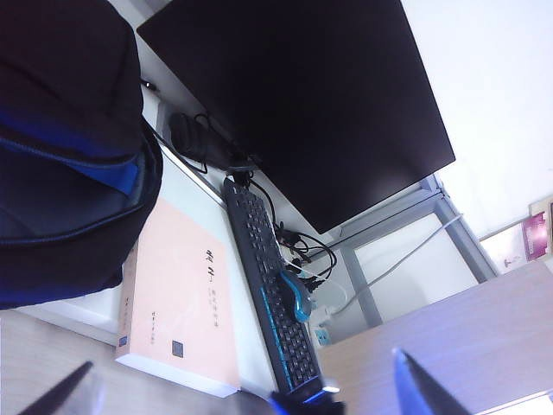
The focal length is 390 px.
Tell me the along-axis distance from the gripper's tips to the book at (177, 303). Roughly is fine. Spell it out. Twenty-five centimetres
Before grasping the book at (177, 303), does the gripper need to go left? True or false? True
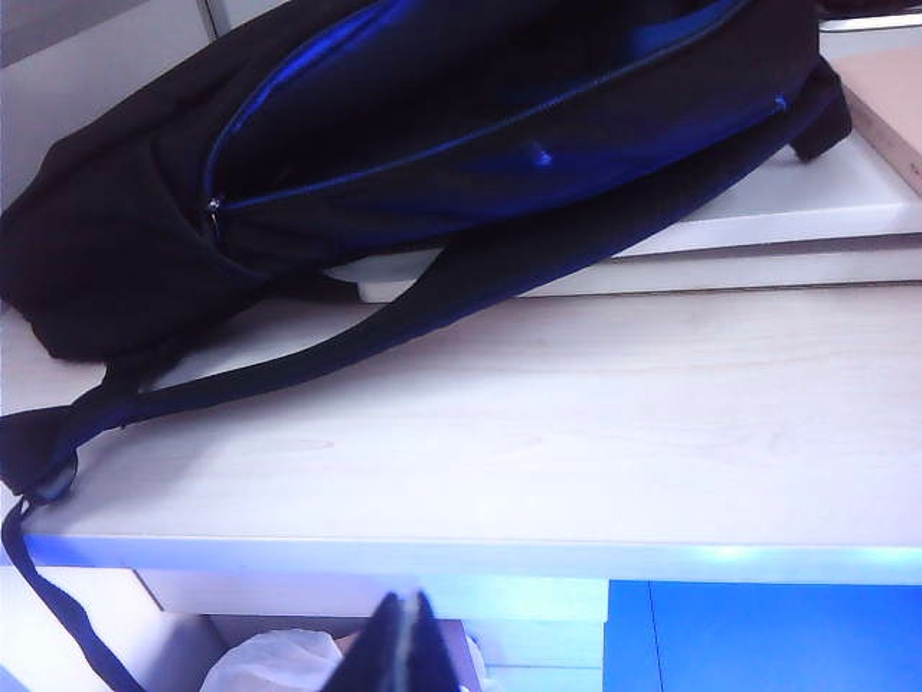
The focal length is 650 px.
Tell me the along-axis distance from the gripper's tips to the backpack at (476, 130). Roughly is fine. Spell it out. Twenty-one centimetres
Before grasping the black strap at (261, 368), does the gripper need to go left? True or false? True
